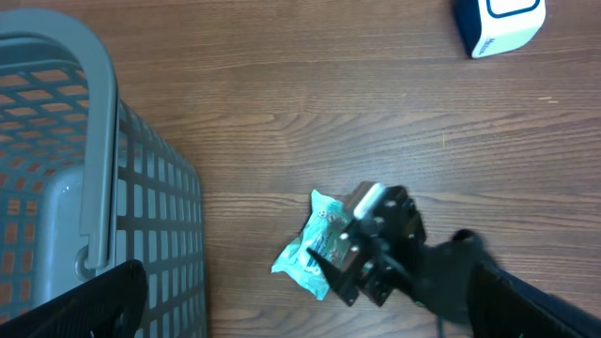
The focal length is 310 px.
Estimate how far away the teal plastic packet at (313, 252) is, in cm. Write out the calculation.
Real size ≈ 12.3 cm
Opposite edges: (297, 282), (341, 201)
Apparent size = √((341 - 297)² + (282 - 201)²) = 92 px
Depth = focal length · real size / apparent size = 310 · 12.3 / 92 = 41.4 cm
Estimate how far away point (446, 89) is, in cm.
46.4
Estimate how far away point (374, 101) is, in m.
0.468
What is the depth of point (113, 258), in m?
0.170
